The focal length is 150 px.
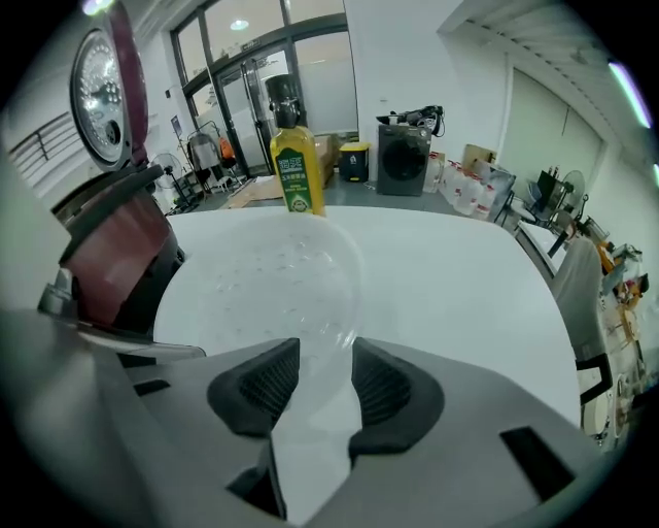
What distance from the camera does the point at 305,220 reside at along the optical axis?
0.153 meters

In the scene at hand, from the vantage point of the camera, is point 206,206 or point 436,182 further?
point 206,206

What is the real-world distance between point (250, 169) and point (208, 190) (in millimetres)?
1221

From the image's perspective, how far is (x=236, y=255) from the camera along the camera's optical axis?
16.1 centimetres

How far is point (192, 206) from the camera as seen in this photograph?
2768mm

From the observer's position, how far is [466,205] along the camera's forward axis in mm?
1500

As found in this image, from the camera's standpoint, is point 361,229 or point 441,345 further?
point 361,229

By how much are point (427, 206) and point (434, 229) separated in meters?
1.823

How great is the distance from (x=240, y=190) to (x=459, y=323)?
353.4cm

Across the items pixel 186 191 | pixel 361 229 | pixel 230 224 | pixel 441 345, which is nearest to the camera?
pixel 441 345

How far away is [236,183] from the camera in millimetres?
2881

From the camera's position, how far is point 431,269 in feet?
0.544

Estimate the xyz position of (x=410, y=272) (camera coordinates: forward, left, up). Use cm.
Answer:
(16.7, -9.7, -1.4)

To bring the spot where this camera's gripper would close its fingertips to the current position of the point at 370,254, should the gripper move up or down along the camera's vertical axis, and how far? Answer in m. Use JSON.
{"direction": "up", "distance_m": 0.061}

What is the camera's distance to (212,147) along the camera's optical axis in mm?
2347

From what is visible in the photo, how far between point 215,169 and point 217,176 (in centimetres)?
17.4

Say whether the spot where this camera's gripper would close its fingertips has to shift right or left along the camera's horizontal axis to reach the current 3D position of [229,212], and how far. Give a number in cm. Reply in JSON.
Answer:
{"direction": "left", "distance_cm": 24.7}

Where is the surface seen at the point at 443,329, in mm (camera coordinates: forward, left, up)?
(120, -110, -65)

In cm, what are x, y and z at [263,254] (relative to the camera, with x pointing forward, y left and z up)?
(16.1, 6.8, 0.7)

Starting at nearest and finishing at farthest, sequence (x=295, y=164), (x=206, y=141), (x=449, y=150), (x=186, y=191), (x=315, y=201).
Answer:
1. (x=295, y=164)
2. (x=315, y=201)
3. (x=449, y=150)
4. (x=206, y=141)
5. (x=186, y=191)

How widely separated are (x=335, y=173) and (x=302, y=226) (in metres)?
2.846

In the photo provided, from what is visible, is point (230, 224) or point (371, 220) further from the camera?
point (230, 224)

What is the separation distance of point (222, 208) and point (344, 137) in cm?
240.5

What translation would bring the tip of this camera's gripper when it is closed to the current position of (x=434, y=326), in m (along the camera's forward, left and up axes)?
(0.017, -0.109, -0.009)

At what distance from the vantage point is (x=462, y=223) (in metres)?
0.215

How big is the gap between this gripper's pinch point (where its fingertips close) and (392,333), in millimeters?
70

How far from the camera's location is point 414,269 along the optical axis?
0.169 meters
